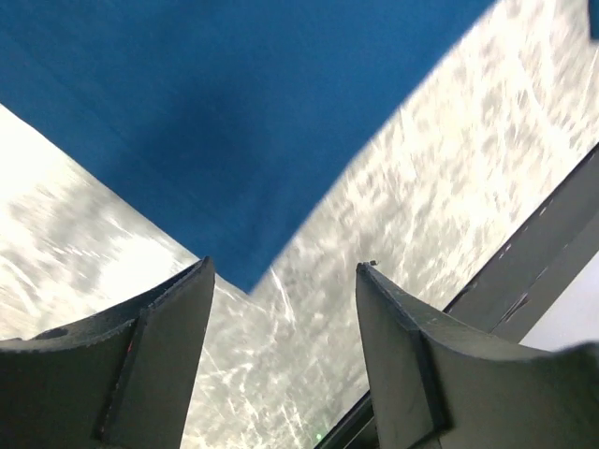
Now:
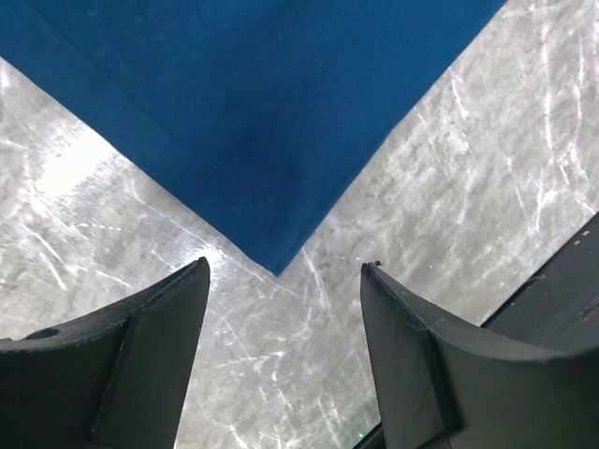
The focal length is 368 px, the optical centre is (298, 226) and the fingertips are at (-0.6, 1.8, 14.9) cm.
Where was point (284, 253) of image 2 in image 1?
[254, 273]
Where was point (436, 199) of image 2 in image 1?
[388, 221]
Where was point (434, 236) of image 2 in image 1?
[386, 253]
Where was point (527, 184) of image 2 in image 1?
[463, 207]
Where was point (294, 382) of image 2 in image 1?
[260, 391]
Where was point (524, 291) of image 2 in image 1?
[459, 299]
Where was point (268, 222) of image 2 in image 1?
[239, 244]
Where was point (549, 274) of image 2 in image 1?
[480, 283]
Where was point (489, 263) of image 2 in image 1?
[432, 275]
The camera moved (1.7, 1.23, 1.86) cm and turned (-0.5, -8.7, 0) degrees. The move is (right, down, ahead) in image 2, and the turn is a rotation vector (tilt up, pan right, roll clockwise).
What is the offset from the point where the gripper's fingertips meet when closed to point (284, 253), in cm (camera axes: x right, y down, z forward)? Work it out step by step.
Same point in image 1: (254, 273)
Lens distortion: small
With the camera's turn undone = (254, 273) rotated by (0.5, 8.7, 0) degrees = (310, 269)
Shift in x = 310 - 284 = 26 px
Pixels from centre = 310 - 298 = 12 px
Depth = (focal length * move right - pixels from centre * move ahead) / shift = (368 * 1.7 - 12 * 1.86) / 26 = (625.6 - 22.32) / 26 = 603.28 / 26 = 23.2 cm
Right of the camera = (x - centre x) * depth / focal length = (284 - 298) * 23.2 / 368 = -0.9 cm
Down from the camera = (y - centre y) * depth / focal length = (253 - 226) * 23.2 / 368 = 1.7 cm
Offset = (right, down, depth) - fingertips = (-0.9, 1.7, 23.2) - (-0.6, 1.8, 14.9) = (-0.3, -0.1, 8.3) cm
Between the fingers? no
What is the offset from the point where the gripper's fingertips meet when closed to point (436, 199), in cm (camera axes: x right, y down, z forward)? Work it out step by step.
Same point in image 1: (388, 221)
Lens distortion: small
With the camera's turn undone = (388, 221) rotated by (0.5, 8.7, 0) degrees = (450, 217)
Shift in y = 217 - 199 = 18 px
Pixels from centre = 217 - 226 = -9 px
Depth = (focal length * move down - pixels from centre * move ahead) / shift = (368 * 1.23 - (-9) * 1.86) / 18 = (452.64 - (-16.74)) / 18 = 469.38 / 18 = 26.1 cm
Right of the camera = (x - centre x) * depth / focal length = (436 - 298) * 26.1 / 368 = 9.8 cm
Down from the camera = (y - centre y) * depth / focal length = (199 - 226) * 26.1 / 368 = -1.9 cm
Offset = (right, down, depth) - fingertips = (9.8, -1.9, 26.1) - (-0.6, 1.8, 14.9) = (10.4, -3.7, 11.2) cm
Between the fingers? no
